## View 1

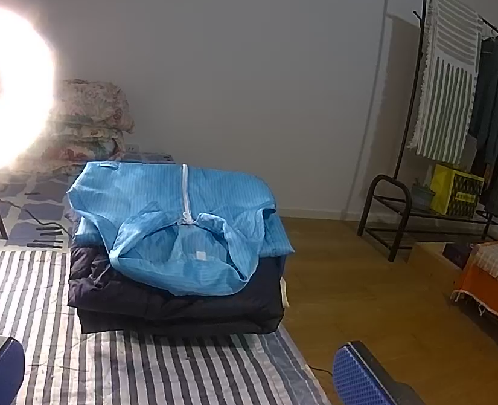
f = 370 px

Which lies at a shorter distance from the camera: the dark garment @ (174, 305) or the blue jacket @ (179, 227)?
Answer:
the dark garment
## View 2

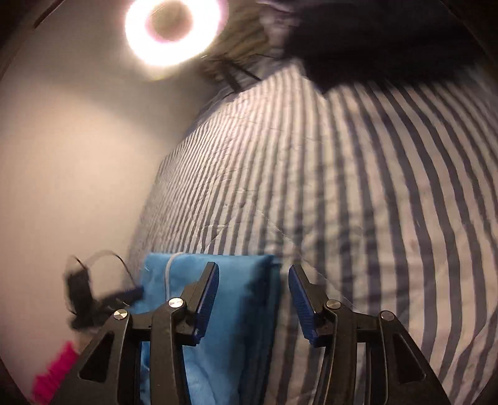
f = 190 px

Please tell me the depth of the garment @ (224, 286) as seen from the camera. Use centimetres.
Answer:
about 17cm
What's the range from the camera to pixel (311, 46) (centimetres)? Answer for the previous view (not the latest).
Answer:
about 185cm
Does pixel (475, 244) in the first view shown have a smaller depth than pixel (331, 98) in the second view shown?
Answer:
nope
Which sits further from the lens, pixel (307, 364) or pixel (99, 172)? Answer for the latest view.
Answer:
pixel (99, 172)
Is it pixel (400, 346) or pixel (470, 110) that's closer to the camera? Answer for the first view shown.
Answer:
pixel (400, 346)
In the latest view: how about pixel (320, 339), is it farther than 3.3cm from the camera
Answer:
yep
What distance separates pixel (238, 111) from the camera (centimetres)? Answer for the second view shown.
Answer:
about 40cm
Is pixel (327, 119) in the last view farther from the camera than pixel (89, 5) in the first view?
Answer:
nope
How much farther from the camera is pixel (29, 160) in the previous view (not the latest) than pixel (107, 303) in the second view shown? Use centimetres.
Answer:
87cm
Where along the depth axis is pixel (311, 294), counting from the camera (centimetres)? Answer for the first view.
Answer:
about 139cm
